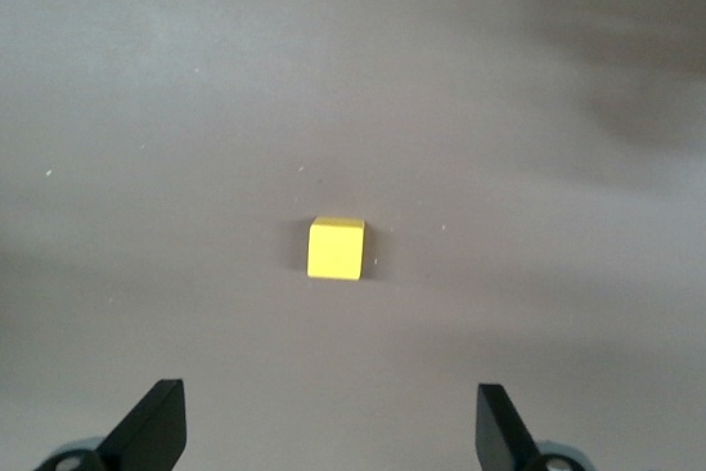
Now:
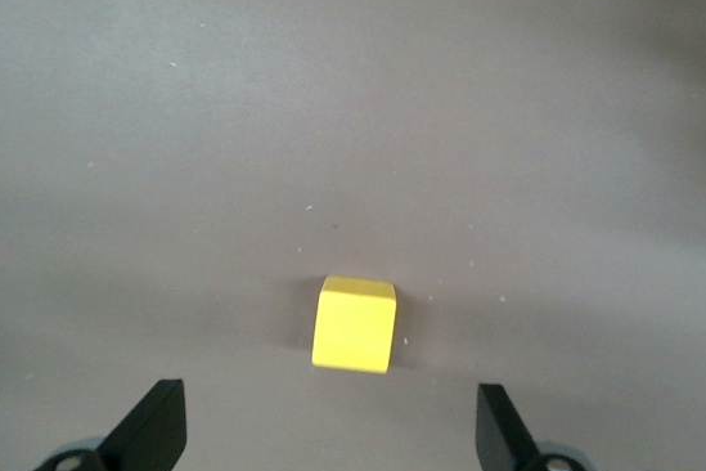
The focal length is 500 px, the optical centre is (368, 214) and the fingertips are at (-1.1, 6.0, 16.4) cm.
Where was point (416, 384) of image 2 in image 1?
[384, 291]
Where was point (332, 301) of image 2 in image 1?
[319, 232]
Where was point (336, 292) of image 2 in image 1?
[321, 226]
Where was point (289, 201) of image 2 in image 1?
[286, 165]
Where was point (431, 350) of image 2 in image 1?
[394, 267]
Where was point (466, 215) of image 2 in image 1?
[414, 168]
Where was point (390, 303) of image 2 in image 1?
[358, 231]
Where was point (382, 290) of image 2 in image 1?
[355, 223]
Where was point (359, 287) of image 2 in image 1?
[338, 222]
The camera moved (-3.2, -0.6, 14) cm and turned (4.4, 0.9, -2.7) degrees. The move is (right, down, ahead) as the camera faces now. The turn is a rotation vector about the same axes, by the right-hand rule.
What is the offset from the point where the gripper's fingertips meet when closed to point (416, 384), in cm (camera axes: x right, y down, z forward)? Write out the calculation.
Match in image 1: (384, 291)
Lens distortion: small
Corrected for the turn = (384, 291) rotated by (-4.4, -0.9, 2.7) degrees = (372, 331)
Parallax in y = 331 − 384 = -53 px
Pixels from centre = 331 − 214 = 117 px
Depth = (focal length × move down − pixels from centre × move ahead) / parallax = (500 × (-0.6) − 117 × 14) / (-53) = (-300 − 1638) / (-53) = -1938 / (-53) = 36.6 cm
Right of the camera = (x − centre x) × depth / focal length = (416 − 368) × 36.6 / 500 = 3.5 cm
Down from the camera = (y − centre y) × depth / focal length = (384 − 214) × 36.6 / 500 = 12.4 cm
From the fingertips = (right, down, depth) − fingertips = (3.5, 12.4, 36.6) − (-1.1, 6.0, 16.4) = (4.6, 6.4, 20.2) cm
Between the fingers? no
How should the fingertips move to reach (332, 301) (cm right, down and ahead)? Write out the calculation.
Match in image 1: (319, 232)
Lens distortion: small
Corrected for the turn = (319, 232) rotated by (-4.4, -0.9, 2.7) degrees = (309, 268)
Parallax in y = 268 − 301 = -33 px
Pixels from centre = 268 − 214 = 54 px
Depth = (focal length × move down − pixels from centre × move ahead) / parallax = (500 × (-0.6) − 54 × 14) / (-33) = (-300 − 756) / (-33) = -1056 / (-33) = 32.0 cm
Right of the camera = (x − centre x) × depth / focal length = (332 − 368) × 32.0 / 500 = -2.3 cm
Down from the camera = (y − centre y) × depth / focal length = (301 − 214) × 32.0 / 500 = 5.6 cm
From the fingertips = (right, down, depth) − fingertips = (-2.3, 5.6, 32.0) − (-1.1, 6.0, 16.4) = (-1.2, -0.4, 15.6) cm
Between the fingers? no
